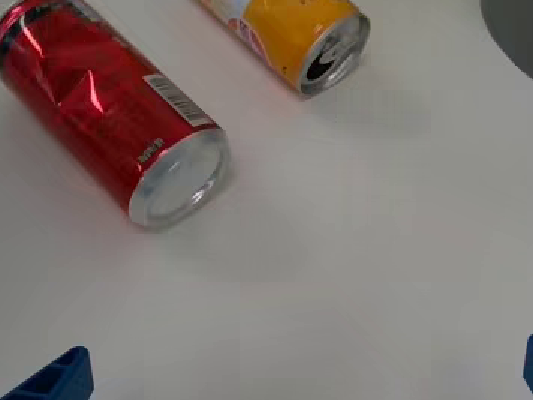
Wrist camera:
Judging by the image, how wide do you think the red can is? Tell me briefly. About 1.9 inches.
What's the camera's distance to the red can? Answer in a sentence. The camera is 8.7 inches from the red can.
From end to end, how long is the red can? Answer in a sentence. My estimate is 4.5 inches.
